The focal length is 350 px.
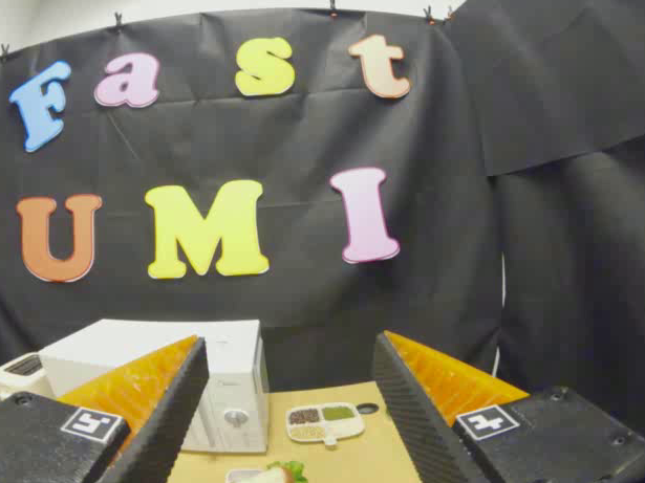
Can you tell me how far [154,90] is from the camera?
90.3cm

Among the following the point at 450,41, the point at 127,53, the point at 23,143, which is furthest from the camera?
the point at 450,41

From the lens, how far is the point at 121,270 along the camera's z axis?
0.89m

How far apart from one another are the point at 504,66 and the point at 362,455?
1205mm

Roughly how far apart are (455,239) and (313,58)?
824mm

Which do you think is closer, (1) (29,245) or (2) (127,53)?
(1) (29,245)

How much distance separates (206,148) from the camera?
94.7 cm

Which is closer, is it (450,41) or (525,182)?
(525,182)

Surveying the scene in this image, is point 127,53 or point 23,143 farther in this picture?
point 127,53

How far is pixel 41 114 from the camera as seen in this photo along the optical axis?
30.93 inches

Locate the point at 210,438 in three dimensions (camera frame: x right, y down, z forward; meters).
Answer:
(-0.192, 0.433, 0.513)

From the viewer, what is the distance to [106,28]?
32.72 inches

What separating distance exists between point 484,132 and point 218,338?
3.433ft

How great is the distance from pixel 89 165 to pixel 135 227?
11.27 inches

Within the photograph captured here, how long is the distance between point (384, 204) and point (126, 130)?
865 mm

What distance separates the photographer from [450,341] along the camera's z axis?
99.7 centimetres

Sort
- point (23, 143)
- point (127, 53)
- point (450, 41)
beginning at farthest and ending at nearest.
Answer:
point (450, 41)
point (127, 53)
point (23, 143)

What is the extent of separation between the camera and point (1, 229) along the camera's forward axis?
744 millimetres

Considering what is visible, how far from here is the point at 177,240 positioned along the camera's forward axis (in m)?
0.93

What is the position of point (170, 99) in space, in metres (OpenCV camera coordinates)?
(-0.486, -0.521, 0.920)

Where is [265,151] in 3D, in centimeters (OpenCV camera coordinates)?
(-16.8, -30.8, 97.5)

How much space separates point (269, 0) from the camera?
0.98 m

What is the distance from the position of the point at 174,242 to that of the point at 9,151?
747 millimetres
